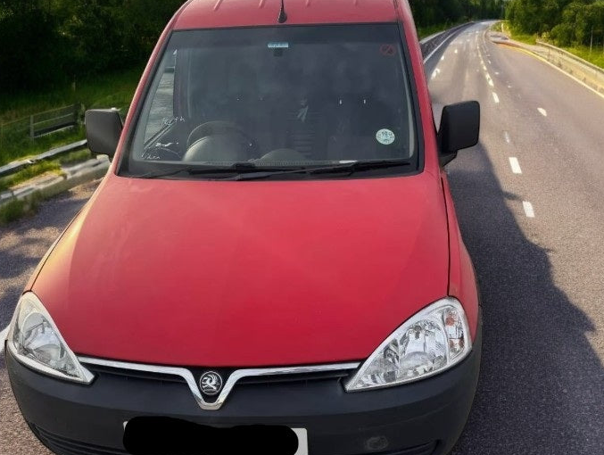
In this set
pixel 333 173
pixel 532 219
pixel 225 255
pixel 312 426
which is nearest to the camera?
pixel 312 426

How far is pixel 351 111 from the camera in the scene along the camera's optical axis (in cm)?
402

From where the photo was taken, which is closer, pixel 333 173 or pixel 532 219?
pixel 333 173

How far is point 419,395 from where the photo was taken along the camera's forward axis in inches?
106

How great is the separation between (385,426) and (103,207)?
69.3 inches

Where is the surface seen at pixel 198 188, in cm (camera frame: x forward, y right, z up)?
(365, -50, 19)

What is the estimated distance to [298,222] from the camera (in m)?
3.29

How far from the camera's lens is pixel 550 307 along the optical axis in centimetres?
536

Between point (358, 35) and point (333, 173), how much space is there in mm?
1011

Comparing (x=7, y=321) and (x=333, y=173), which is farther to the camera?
(x=7, y=321)

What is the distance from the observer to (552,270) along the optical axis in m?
6.20

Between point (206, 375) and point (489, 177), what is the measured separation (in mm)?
8285

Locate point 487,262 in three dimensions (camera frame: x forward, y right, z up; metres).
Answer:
(6.37, 1.58, -0.30)

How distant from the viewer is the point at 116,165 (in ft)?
13.0

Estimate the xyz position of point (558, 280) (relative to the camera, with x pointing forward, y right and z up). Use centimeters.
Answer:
(595, 204, -42)

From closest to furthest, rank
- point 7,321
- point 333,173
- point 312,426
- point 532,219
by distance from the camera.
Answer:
point 312,426 → point 333,173 → point 7,321 → point 532,219

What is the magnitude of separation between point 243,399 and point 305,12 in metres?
2.59

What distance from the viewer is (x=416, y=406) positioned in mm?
2675

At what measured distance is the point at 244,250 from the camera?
3.11m

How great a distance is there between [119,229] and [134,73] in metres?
58.6

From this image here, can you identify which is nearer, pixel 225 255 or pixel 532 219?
pixel 225 255

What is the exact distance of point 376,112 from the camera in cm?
402

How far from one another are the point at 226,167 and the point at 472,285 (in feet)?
4.53
